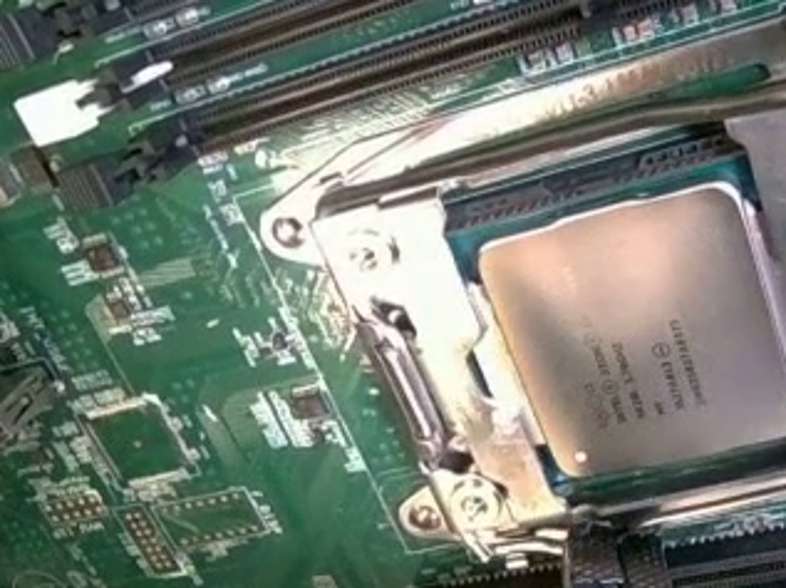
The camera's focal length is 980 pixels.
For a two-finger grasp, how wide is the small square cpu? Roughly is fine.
4 centimeters
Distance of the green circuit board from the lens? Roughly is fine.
17 centimeters
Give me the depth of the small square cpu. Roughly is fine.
14 centimeters
